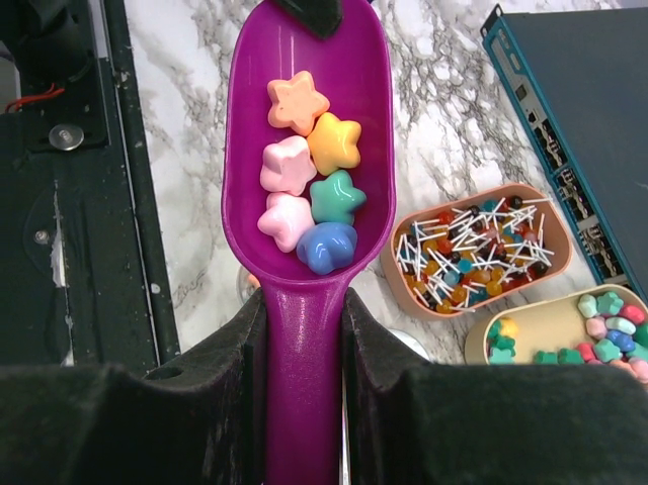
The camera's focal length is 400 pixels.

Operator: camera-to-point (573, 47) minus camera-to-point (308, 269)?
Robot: about 359 mm
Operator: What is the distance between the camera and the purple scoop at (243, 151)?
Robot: about 144 mm
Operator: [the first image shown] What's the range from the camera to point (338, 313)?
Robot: about 119 mm
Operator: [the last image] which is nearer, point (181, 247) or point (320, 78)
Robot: point (320, 78)
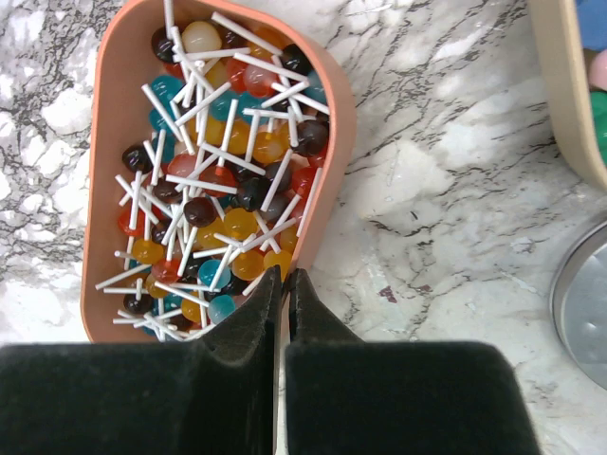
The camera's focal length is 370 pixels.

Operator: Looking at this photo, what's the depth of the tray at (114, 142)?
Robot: about 166 mm
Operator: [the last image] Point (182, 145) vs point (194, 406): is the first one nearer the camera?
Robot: no
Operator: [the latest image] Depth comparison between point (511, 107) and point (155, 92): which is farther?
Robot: point (155, 92)
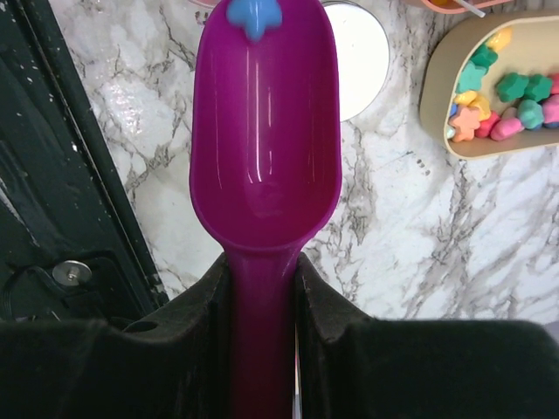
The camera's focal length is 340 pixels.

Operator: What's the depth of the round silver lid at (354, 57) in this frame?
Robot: about 242 mm
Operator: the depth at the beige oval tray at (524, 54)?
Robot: about 276 mm
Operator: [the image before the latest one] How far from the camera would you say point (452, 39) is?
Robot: about 139 mm
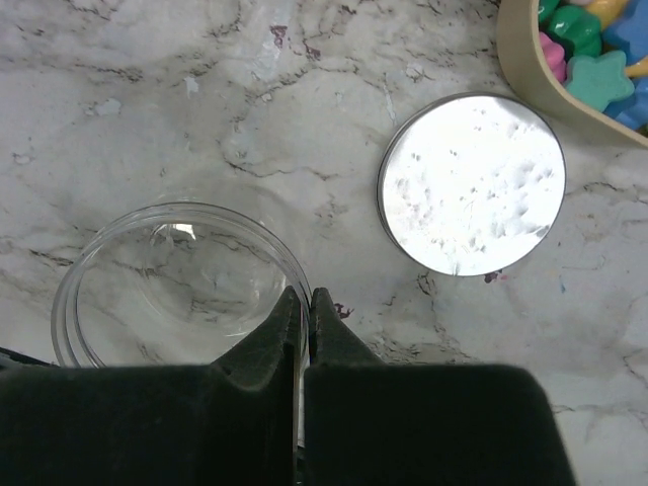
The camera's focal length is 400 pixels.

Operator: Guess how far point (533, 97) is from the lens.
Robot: about 156 mm
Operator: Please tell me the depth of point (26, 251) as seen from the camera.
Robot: about 210 mm
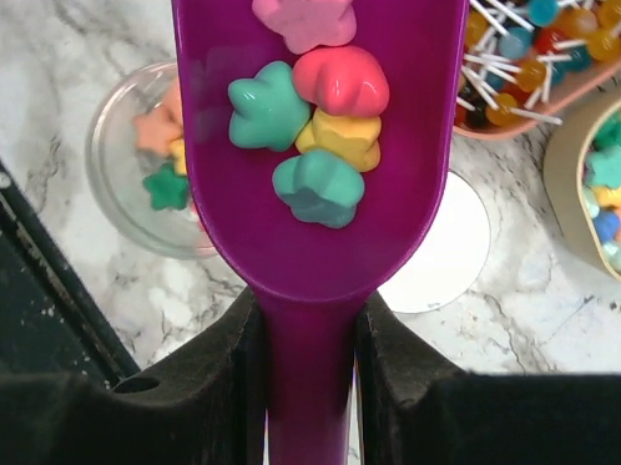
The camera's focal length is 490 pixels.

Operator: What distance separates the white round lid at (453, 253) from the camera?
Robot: about 262 mm
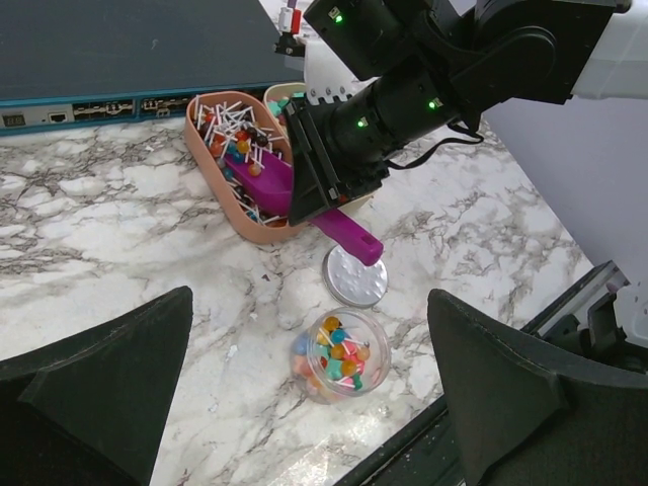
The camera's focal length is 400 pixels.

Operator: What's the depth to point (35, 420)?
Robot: about 69 mm
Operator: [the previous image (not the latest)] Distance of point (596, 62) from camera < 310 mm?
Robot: yes
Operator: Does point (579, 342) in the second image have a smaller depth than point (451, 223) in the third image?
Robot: yes
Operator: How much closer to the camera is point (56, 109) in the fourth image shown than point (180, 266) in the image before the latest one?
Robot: 84 mm
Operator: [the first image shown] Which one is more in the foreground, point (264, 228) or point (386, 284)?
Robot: point (264, 228)
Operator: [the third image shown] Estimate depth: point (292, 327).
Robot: about 118 mm
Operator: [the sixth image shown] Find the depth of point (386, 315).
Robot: about 478 mm
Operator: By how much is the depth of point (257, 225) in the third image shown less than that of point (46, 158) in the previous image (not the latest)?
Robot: 128 mm
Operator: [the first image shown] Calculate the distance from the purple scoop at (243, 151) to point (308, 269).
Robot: about 49 mm
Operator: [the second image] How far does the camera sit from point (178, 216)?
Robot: about 174 mm
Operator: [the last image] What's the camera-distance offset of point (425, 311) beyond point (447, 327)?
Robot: about 381 mm
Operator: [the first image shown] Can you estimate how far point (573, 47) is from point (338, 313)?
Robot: about 558 mm
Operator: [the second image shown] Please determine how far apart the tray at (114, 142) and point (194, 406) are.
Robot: about 159 mm
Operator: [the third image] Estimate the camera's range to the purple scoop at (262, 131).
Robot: about 149 mm
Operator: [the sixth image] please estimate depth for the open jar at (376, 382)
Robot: about 375 mm
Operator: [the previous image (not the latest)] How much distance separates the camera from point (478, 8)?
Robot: about 221 mm
